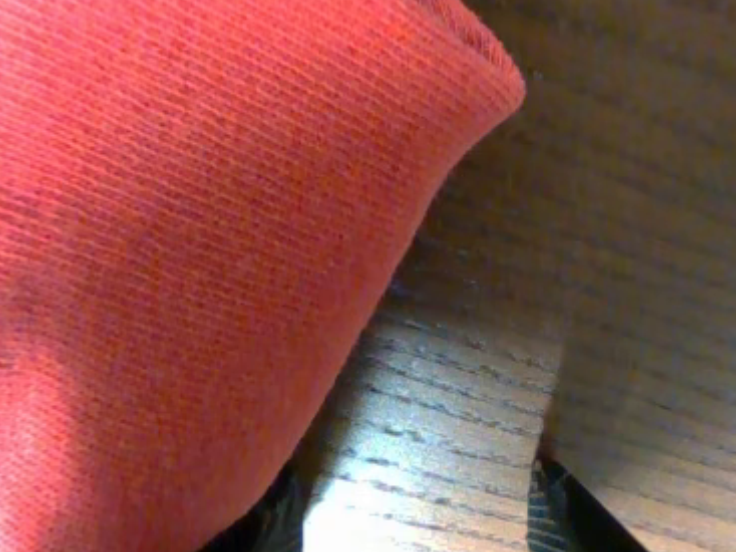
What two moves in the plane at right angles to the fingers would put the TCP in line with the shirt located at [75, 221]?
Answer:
Left: 3.3 cm; up: 4.9 cm.
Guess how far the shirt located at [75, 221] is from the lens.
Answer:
About 6.5 cm.
